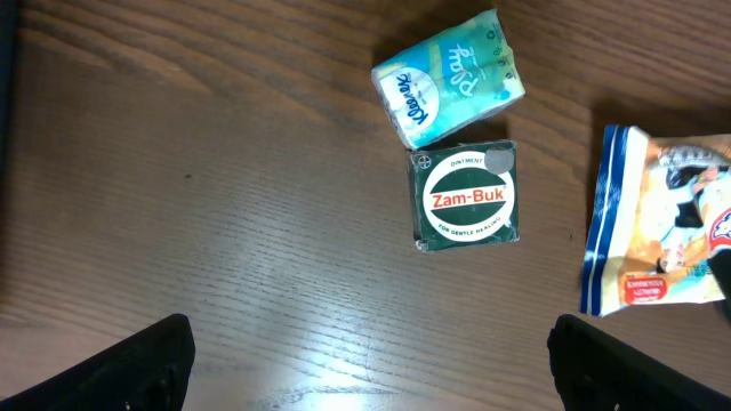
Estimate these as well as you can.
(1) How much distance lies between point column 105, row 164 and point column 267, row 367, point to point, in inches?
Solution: about 6.9 in
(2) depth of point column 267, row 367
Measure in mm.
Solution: about 268 mm
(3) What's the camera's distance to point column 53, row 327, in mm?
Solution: about 256 mm
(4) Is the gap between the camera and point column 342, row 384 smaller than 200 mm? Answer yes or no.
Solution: no
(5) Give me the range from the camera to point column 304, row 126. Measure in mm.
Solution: about 236 mm
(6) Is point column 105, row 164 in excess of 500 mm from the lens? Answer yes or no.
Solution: no
